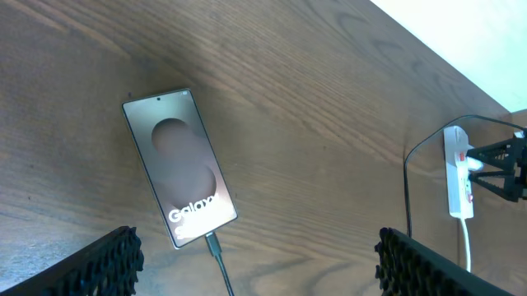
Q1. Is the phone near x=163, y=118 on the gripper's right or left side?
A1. Easy: left.

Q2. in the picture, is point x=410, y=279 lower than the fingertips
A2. Yes.

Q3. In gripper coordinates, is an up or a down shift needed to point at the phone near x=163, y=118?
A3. The gripper should go down.

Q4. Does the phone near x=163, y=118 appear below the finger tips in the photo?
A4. No.

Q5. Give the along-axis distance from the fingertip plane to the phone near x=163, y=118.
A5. Roughly 0.201 metres.

